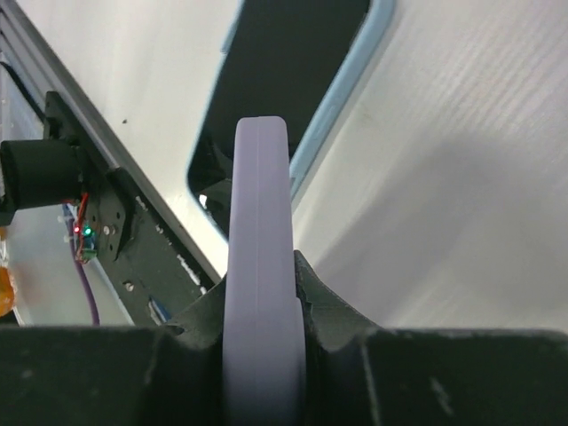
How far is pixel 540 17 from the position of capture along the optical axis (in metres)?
0.12

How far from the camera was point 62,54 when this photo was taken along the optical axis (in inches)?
14.85

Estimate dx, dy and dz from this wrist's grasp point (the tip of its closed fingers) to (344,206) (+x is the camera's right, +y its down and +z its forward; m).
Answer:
(0.032, -0.020, 0.026)

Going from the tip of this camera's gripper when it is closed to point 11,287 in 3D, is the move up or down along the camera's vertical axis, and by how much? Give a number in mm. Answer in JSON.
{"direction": "down", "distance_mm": 119}

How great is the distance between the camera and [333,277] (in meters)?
0.19

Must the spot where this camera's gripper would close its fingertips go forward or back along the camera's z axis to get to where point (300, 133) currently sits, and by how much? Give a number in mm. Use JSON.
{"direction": "forward", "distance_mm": 23}

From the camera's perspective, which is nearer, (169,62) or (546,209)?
(546,209)

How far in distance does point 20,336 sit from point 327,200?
154 mm

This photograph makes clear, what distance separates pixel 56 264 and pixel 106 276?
6.58 inches

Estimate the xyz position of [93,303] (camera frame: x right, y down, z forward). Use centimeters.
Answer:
(-19.8, 9.4, 39.2)

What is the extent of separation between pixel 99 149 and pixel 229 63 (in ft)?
0.67

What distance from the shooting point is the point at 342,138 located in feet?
0.56

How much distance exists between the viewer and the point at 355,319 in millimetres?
81

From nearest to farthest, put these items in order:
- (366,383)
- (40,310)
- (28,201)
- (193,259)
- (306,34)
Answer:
(366,383)
(306,34)
(193,259)
(28,201)
(40,310)

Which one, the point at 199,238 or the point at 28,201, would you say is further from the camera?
the point at 28,201

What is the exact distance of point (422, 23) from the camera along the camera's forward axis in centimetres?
14.0

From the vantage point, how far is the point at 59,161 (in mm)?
337

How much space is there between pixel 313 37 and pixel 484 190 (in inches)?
3.56

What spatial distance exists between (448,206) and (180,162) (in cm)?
18.1

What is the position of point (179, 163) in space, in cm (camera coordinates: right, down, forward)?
(-7.2, -3.4, 26.3)

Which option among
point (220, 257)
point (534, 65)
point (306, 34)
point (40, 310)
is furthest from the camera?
point (40, 310)

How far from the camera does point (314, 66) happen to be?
0.16 m

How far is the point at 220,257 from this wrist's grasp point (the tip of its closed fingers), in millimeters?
106

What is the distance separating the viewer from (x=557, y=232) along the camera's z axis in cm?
12.2

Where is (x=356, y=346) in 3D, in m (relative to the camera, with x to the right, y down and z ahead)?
(0.007, 0.013, 0.038)

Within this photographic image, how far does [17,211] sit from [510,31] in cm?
69.6
